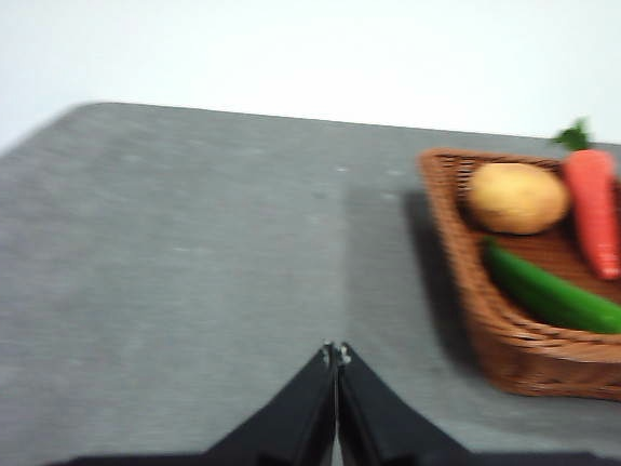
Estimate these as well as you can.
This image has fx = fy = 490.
The yellow-brown potato is the goal; which way does the brown wicker basket seen at column 544, row 358 move relative to the camera: farther or closer?
(A) closer (B) farther
(B)
From the camera's point of view, does the red-orange carrot need to move closer or farther to get to the brown wicker basket seen at column 544, row 358?
(A) farther (B) closer
(B)
what's the camera-frame offset from the red-orange carrot seen at column 595, row 211 to the dark-green pepper seen at column 561, row 295 (left/right, up/down, forward/back)?
(A) 2.9 inches right, 2.5 inches up, 3.8 inches back (B) 2.9 inches right, 2.5 inches down, 3.8 inches back (C) 2.9 inches left, 2.5 inches up, 3.8 inches back (D) 2.9 inches left, 2.5 inches down, 3.8 inches back
(D)
